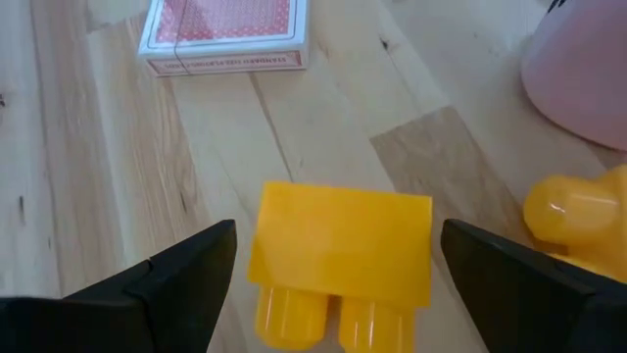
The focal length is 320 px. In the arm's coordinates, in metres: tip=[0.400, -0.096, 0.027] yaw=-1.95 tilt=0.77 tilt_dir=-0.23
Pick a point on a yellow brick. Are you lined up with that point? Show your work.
Yellow brick: pixel (341, 256)
Where the gripper would land if lowered vertically: (345, 236)
Offset right in the image ≈ -0.002 m
Offset up in the image ≈ -0.007 m
Image right, in the arm's axes = (cos(yaw), sin(yaw)) = (cos(-1.95), sin(-1.95)) = (-0.370, -0.929)
Image up, in the arm's axes = (-sin(yaw), cos(yaw)) = (0.929, -0.370)
Move = offset right × image right + offset up × image up = -0.002 × (-0.370, -0.929) + (-0.007) × (0.929, -0.370) = (-0.006, 0.004) m
New position = tip + move = (0.400, -0.096) + (-0.006, 0.004) = (0.394, -0.092) m
Length of the move = √((-0.006)² + 0.004²) = 0.007 m
Lined up (within 0.02 m)? 0.007 < 0.02, so yes
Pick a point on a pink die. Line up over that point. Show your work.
Pink die: pixel (585, 73)
Where the gripper would land if lowered vertically: (345, 236)
Offset right in the image ≈ 0.093 m
Offset up in the image ≈ 0.058 m
Image right, in the arm's axes = (cos(yaw), sin(yaw)) = (cos(-1.95), sin(-1.95)) = (-0.370, -0.929)
Image up, in the arm's axes = (-sin(yaw), cos(yaw)) = (0.929, -0.370)
Move = offset right × image right + offset up × image up = 0.093 × (-0.370, -0.929) + 0.058 × (0.929, -0.370) = (0.019, -0.108) m
New position = tip + move = (0.400, -0.096) + (0.019, -0.108) = (0.419, -0.204) m
Length of the move = √(0.019² + (-0.108)²) = 0.110 m
Already lined up (within 0.02 m)? 0.110 ≥ 0.02, so no
